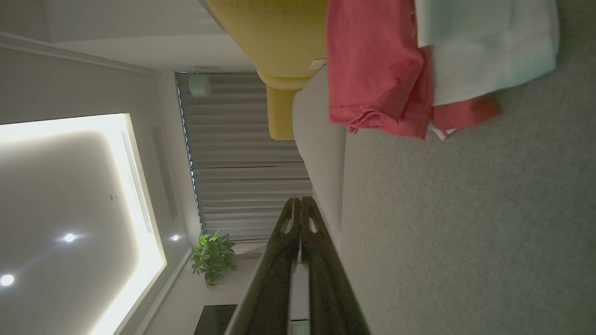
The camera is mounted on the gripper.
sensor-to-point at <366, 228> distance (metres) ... 0.30
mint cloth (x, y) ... <484, 47>
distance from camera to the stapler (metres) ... No stapler in this image
